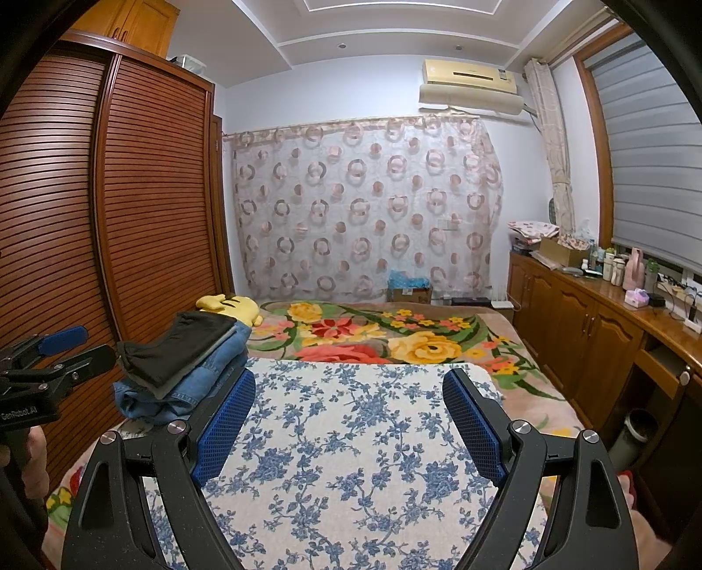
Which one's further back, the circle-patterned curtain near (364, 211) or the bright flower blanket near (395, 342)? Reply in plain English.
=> Given the circle-patterned curtain near (364, 211) and the bright flower blanket near (395, 342), the farther one from the lens is the circle-patterned curtain.
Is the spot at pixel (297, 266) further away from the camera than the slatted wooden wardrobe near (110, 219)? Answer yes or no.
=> Yes
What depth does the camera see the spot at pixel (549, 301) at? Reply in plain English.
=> From where the picture was taken, the spot at pixel (549, 301) is about 4.5 feet away.
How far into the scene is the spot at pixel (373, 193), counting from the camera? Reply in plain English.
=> The distance between the lens and the spot at pixel (373, 193) is 6.6 feet.
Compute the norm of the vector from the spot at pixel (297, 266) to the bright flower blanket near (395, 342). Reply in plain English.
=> The distance from the spot at pixel (297, 266) to the bright flower blanket near (395, 342) is 4.6 feet.
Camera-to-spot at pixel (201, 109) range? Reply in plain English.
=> From the lens, the spot at pixel (201, 109) is about 3.4 feet away.
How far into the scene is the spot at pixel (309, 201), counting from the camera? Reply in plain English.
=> Judging by eye, the spot at pixel (309, 201) is 6.9 feet from the camera.
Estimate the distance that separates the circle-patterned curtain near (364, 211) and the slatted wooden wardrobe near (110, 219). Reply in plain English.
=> The vector from the circle-patterned curtain near (364, 211) to the slatted wooden wardrobe near (110, 219) has a length of 5.7 feet.
